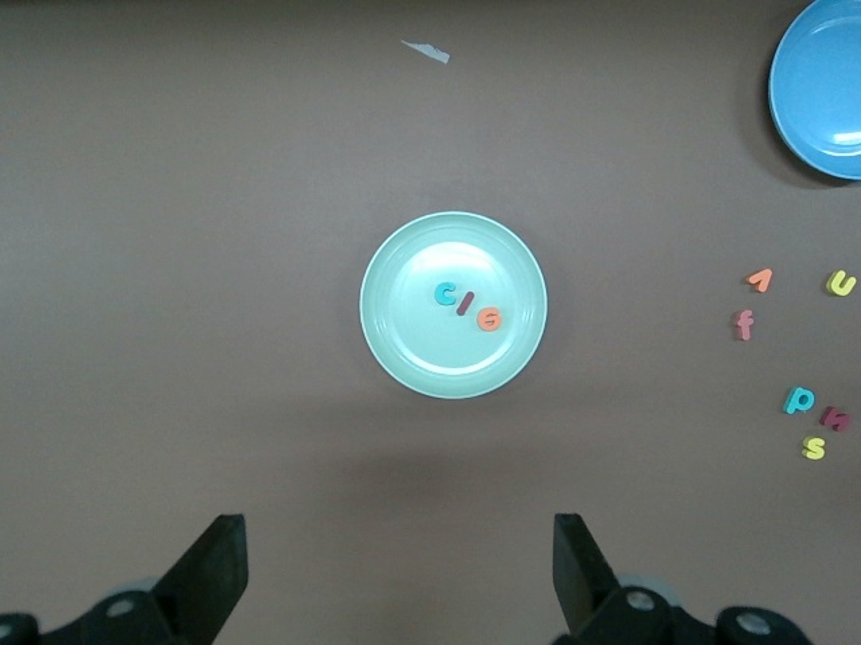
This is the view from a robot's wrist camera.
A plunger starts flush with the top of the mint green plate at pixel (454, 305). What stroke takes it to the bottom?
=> 0.7 in
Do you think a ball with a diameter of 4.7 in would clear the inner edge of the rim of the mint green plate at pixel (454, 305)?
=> yes
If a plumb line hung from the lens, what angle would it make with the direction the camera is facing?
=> 4 degrees
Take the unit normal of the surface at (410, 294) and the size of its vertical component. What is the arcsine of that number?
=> 88 degrees
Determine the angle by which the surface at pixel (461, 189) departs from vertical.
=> 90 degrees
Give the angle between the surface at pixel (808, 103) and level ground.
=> 1 degree
